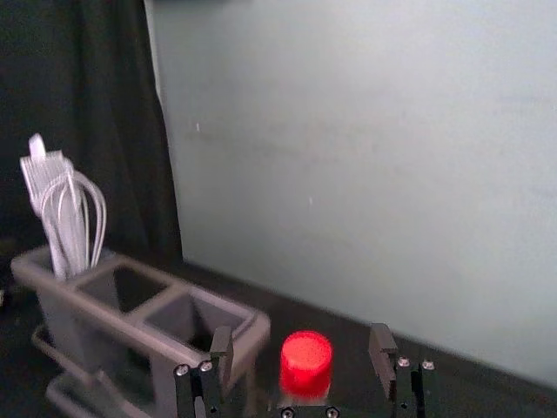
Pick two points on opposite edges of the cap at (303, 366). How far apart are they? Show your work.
Physical size ≈ 2.8 cm
Endpoints: (280, 365), (332, 368)
Size in pixels = √((332 − 280)² + (368 − 365)²) = 52 px
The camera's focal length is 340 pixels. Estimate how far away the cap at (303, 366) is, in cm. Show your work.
Depth = focal length × physical size ÷ size in pixels = 340 × 2.8 ÷ 52 = 18.3 cm
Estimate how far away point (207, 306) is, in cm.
25.4
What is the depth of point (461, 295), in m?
0.701
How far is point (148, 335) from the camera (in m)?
0.218
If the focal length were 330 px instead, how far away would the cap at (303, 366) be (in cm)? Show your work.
Depth = focal length × physical size ÷ size in pixels = 330 × 2.8 ÷ 52 = 17.8 cm
